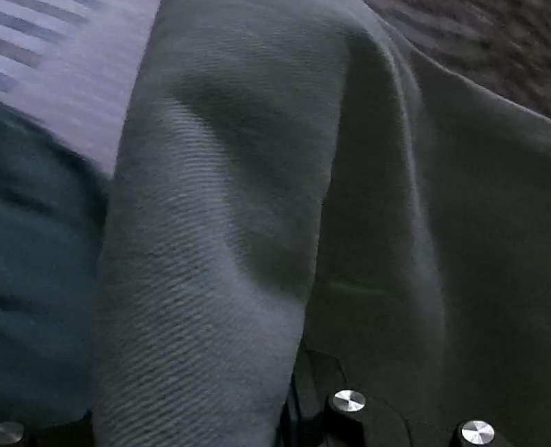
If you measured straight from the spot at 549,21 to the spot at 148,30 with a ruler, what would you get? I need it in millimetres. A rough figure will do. 970 millimeters.
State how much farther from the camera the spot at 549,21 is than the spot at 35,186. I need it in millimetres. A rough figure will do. 598 millimeters.
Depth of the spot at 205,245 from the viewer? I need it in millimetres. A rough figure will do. 82 millimeters.
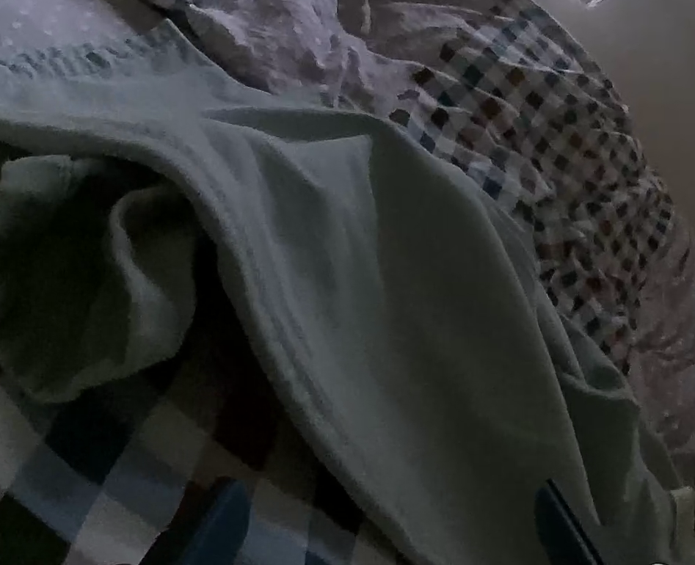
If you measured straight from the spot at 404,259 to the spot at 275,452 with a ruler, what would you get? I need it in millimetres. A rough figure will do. 120 millimeters.
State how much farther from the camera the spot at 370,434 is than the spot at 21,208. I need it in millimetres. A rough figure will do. 80 millimeters.
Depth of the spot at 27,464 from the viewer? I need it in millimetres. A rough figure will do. 101 millimeters.
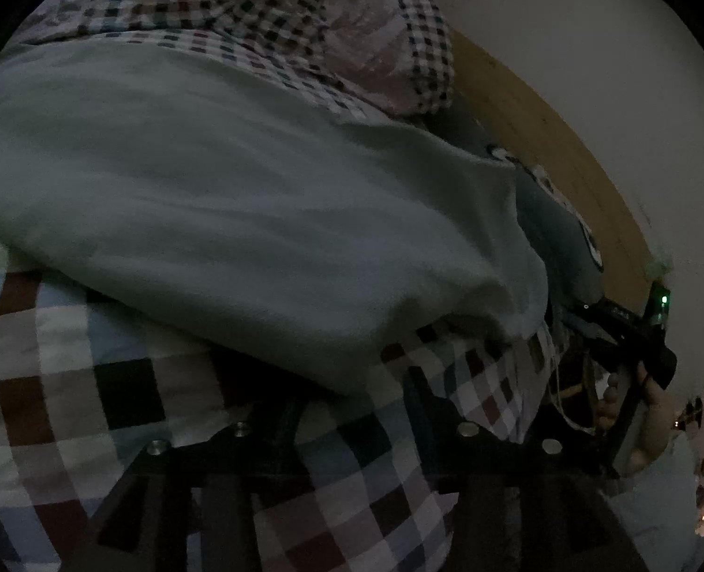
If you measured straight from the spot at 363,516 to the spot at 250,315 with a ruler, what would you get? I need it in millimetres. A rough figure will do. 111 millimeters.
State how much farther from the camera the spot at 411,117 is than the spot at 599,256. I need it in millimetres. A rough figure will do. 166 millimeters.
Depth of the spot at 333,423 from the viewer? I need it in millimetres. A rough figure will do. 126 millimeters.
